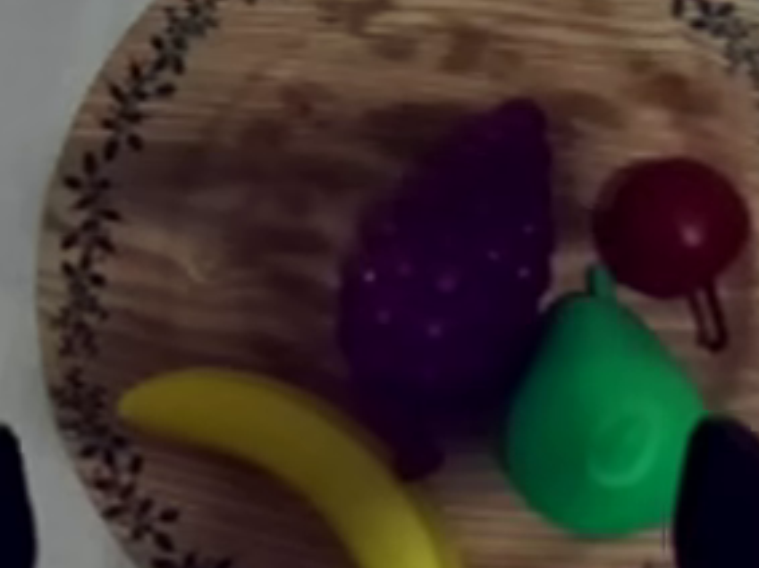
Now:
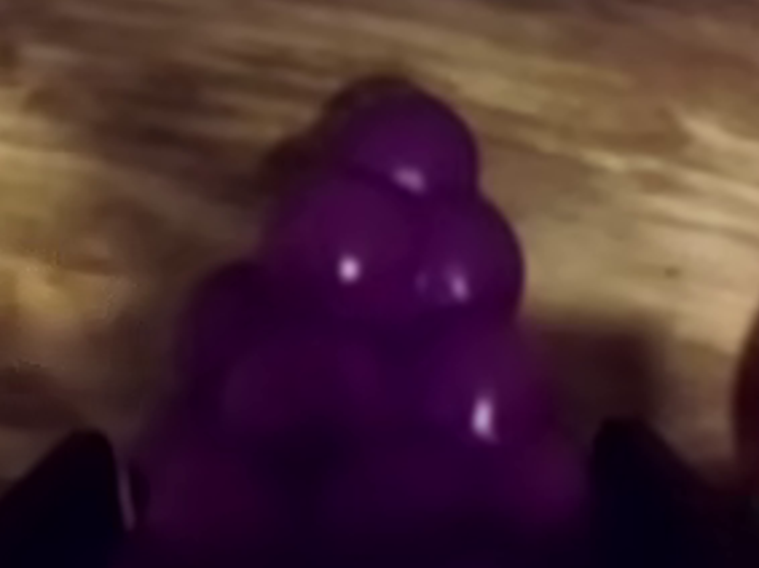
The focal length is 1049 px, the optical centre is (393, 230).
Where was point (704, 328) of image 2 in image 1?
[581, 200]
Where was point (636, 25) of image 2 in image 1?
[550, 86]
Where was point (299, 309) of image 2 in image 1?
[425, 170]
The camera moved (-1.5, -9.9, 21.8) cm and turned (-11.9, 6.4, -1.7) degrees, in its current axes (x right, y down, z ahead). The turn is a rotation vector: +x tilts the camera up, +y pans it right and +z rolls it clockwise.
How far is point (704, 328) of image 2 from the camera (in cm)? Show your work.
Same point in image 1: (581, 200)
Lens distortion: too large to triangulate
Depth ≈ 14.4 cm
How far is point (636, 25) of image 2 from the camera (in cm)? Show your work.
Same point in image 1: (550, 86)
Lens distortion: too large to triangulate
Depth ≈ 14.1 cm
